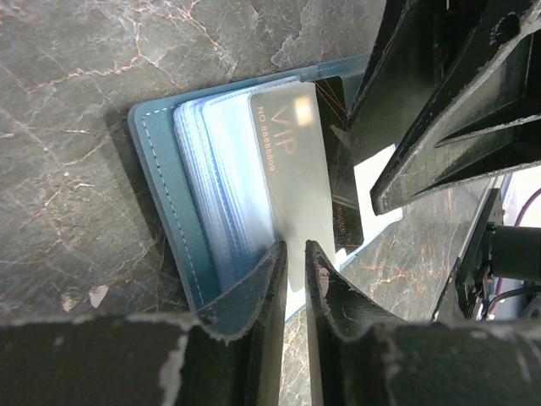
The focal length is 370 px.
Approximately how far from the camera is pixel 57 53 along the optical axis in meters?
0.099

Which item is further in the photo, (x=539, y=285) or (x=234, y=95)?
(x=539, y=285)

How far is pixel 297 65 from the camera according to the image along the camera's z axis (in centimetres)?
16.9

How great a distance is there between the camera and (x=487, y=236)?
40.4 centimetres

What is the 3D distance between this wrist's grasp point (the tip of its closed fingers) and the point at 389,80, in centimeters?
9.1

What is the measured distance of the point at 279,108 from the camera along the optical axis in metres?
0.140

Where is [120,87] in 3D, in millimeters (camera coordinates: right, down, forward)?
(-44, -34, 111)

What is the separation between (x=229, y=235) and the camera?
0.128 meters

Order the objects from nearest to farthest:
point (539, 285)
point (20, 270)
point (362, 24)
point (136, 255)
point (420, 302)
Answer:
point (20, 270), point (136, 255), point (362, 24), point (420, 302), point (539, 285)

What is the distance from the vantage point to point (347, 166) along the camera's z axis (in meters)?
0.173

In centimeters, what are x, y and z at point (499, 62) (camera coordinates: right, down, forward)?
(7.9, -4.8, 11.9)

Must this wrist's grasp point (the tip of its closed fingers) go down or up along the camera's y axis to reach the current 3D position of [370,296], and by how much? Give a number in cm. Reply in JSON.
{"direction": "down", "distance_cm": 4.0}

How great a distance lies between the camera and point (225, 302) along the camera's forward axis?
0.287 ft

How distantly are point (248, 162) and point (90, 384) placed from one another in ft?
0.339

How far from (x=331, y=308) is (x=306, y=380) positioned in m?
0.119

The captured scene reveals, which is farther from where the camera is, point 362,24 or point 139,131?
point 362,24

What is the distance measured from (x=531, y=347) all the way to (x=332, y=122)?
14.2 cm

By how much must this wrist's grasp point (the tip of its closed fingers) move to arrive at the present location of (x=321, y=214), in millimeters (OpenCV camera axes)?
(13, -14, 12)

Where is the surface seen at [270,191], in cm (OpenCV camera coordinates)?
(0.0, -0.4, 13.9)

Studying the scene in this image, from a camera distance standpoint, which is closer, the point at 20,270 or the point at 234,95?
the point at 20,270

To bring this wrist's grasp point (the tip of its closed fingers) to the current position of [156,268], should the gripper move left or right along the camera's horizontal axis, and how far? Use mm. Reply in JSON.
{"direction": "left", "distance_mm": 46}

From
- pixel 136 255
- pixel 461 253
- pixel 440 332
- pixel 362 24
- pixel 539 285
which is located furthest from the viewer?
pixel 539 285

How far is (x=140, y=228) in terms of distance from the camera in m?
0.116

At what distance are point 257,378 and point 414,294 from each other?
0.256 meters

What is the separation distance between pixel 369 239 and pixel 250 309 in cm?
13.8

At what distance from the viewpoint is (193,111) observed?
0.115 metres

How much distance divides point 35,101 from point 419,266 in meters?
0.272
